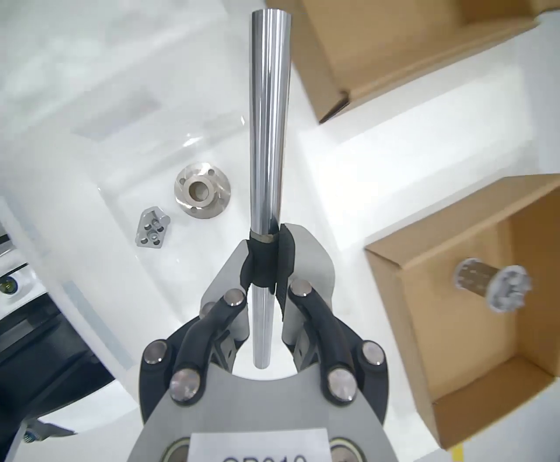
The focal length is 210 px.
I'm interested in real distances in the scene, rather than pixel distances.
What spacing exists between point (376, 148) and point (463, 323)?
271 mm

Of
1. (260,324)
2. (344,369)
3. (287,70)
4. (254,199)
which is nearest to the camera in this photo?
(344,369)

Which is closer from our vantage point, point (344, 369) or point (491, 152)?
point (344, 369)

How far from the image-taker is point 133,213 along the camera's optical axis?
0.734 ft

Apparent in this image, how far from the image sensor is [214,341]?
7.4 cm

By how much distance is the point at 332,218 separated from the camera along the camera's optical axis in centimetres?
24.3

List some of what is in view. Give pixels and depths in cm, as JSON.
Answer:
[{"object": "steel rod", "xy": [269, 131], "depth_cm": 9.2}, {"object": "flange", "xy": [202, 189], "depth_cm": 21.8}]

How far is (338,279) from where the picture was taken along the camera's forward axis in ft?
0.857

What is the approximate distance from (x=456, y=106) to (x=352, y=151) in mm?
132

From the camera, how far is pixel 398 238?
9.37 inches

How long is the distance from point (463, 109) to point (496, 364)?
0.386 meters

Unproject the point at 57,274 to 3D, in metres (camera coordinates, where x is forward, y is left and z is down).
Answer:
(0.227, 0.250, 0.047)

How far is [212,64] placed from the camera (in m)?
0.197

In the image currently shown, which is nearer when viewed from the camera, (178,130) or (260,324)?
(260,324)

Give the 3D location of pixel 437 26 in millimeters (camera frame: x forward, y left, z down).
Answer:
(199, -173, -224)

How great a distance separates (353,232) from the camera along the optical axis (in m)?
0.248

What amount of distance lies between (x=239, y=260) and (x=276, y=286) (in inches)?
1.15

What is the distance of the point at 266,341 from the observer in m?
0.154
